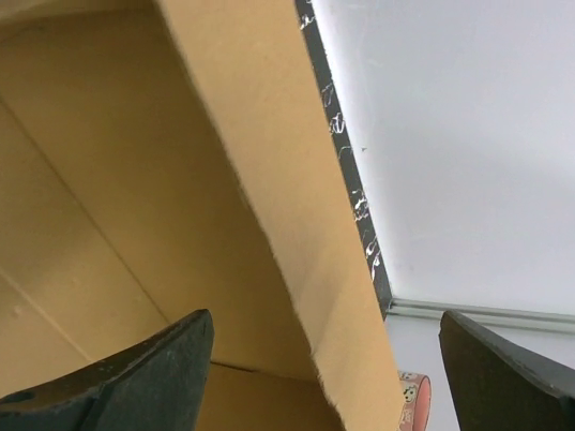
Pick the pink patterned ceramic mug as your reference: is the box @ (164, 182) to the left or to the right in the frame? left
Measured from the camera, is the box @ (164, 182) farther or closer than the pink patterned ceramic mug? closer
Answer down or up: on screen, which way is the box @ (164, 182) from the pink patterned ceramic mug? up
